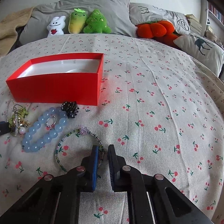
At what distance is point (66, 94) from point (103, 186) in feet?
0.43

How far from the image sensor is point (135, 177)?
64mm

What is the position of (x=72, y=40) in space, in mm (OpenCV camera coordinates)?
(-157, -307, 350)

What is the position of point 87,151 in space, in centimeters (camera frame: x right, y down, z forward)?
(-2.8, 4.5, 11.4)

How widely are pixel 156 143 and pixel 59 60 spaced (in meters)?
0.23

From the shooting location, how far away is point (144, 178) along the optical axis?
0.220 ft

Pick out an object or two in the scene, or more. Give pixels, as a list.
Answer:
- thin seed-bead bracelet (75, 137)

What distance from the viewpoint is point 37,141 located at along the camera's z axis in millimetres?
111

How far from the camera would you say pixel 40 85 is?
130 millimetres

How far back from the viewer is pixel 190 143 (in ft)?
0.43

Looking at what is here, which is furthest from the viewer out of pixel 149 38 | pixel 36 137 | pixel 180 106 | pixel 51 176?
pixel 149 38

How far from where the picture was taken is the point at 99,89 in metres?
0.16

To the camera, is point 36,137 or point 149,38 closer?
point 36,137

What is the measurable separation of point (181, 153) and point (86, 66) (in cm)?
21.1

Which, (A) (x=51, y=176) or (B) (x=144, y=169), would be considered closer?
(A) (x=51, y=176)

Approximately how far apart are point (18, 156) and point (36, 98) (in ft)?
0.34

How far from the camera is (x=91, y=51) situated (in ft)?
1.01

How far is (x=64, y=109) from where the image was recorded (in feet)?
0.46
